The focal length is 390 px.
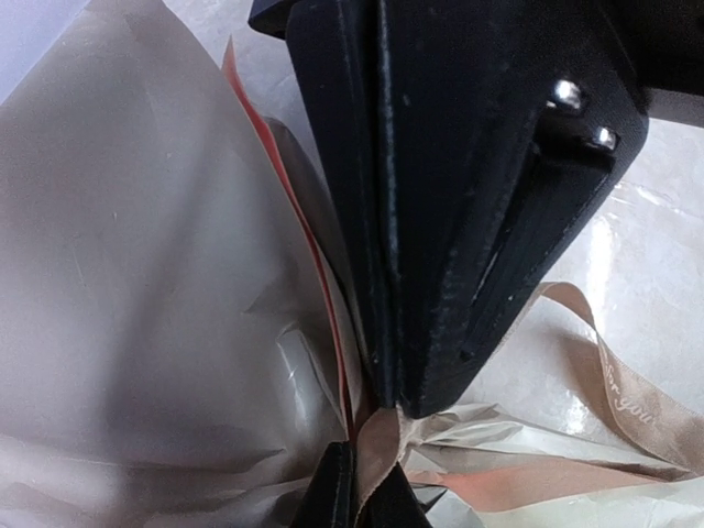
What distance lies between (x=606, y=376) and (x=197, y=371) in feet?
0.51

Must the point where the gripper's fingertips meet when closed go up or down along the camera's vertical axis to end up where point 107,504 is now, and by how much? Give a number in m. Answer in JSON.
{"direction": "down", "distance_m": 0.025}

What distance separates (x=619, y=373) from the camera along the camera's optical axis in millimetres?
130

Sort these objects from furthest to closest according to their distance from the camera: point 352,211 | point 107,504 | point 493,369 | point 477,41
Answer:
1. point 493,369
2. point 107,504
3. point 352,211
4. point 477,41

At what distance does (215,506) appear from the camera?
3.88 inches

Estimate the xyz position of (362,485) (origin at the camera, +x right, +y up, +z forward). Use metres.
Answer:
(0.002, -0.045, 0.071)

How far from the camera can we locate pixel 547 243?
0.07m

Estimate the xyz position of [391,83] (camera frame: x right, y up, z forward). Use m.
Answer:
(0.005, 0.023, 0.045)

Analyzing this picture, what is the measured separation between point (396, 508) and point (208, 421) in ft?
0.24

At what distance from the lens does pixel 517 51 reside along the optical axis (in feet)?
0.12

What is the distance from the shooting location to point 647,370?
128 mm

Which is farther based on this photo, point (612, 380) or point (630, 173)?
point (630, 173)

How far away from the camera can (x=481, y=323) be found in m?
0.07

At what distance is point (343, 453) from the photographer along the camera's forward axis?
8.2 cm

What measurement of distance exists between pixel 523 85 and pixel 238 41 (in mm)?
267

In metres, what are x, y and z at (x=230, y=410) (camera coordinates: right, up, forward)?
(-0.040, -0.047, 0.116)

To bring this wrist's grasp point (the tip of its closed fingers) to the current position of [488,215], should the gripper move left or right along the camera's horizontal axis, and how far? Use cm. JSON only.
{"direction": "right", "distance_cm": 1.7}

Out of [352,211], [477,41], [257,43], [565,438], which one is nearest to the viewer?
[477,41]

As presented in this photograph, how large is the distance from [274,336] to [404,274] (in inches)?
3.14

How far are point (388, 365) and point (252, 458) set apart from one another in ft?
0.24

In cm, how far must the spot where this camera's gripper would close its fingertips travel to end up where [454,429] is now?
3.5

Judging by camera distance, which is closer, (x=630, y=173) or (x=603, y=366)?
(x=603, y=366)

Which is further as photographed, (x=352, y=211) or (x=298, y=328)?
(x=298, y=328)

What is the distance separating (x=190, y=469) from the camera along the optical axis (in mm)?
103

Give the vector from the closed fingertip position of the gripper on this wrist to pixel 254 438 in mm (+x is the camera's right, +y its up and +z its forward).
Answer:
(-33, -5, 20)

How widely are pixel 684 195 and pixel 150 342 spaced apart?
0.24 metres

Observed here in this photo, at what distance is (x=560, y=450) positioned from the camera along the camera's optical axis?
0.11 meters
